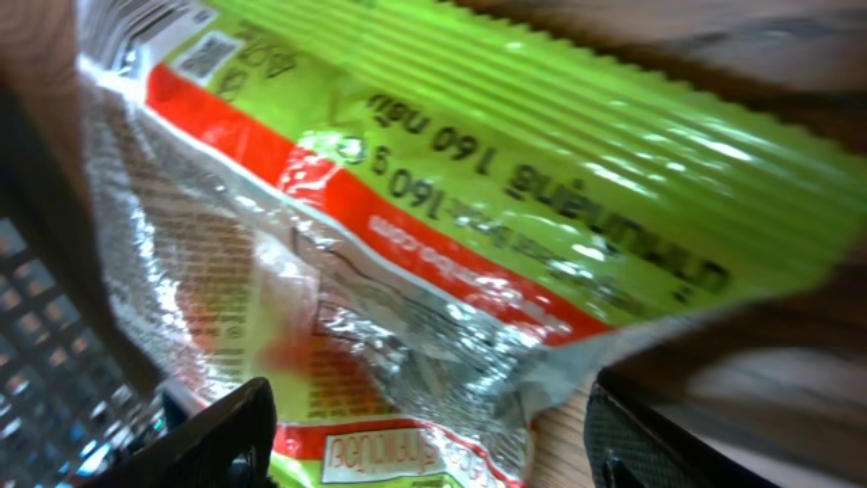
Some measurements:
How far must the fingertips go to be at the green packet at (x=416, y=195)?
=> Estimated at 4.7 cm.
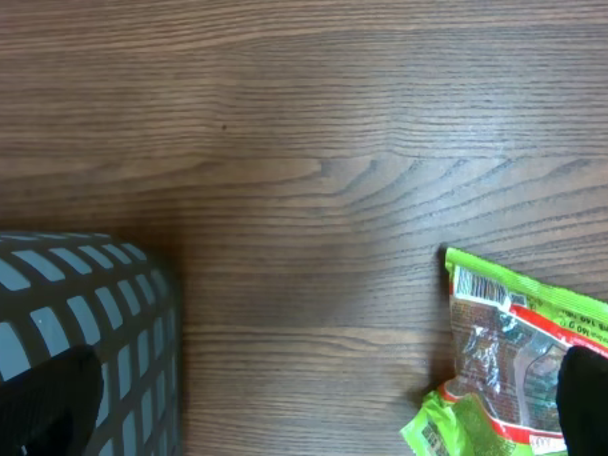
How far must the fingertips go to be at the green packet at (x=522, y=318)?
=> Estimated at 22.0 cm.
